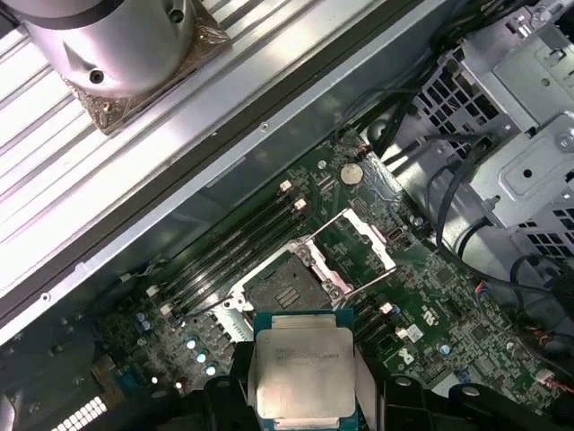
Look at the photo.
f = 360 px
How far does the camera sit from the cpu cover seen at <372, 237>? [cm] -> 27.2 cm
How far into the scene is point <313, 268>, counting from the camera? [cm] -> 31.3 cm
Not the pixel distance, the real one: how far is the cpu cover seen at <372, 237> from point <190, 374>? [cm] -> 20.0 cm
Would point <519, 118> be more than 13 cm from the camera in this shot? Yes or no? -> Yes
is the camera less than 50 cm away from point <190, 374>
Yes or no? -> Yes
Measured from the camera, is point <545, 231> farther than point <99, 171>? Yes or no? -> No
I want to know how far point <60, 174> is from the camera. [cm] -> 35.7 cm
